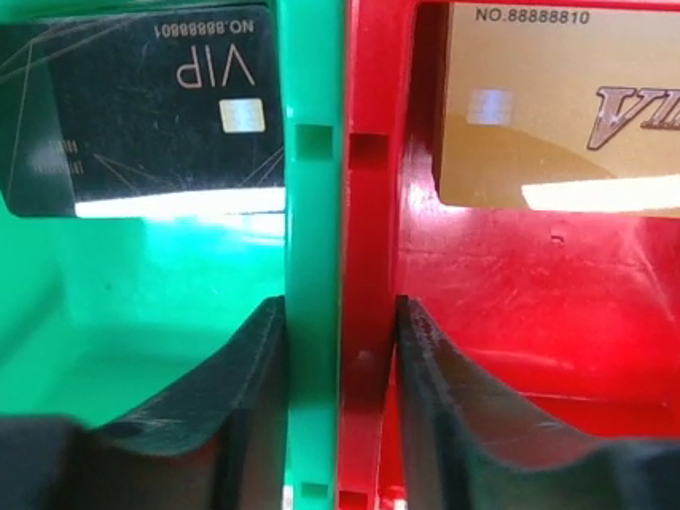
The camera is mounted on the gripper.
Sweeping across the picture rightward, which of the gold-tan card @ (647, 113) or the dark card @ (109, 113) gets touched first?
The dark card
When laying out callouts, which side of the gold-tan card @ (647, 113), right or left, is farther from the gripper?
Right
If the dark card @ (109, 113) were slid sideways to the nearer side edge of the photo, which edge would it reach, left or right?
Left
